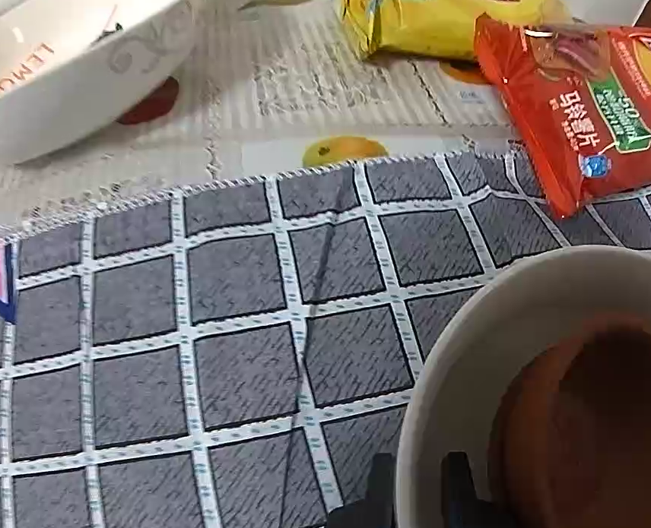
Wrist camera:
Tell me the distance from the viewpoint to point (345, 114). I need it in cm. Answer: 24.6 centimeters
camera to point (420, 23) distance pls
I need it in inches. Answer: 9.8 inches
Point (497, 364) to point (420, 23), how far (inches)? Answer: 8.7 inches
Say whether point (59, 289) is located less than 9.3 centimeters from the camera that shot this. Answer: No
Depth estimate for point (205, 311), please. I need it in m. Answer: 0.173 meters
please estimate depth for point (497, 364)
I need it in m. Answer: 0.108 meters
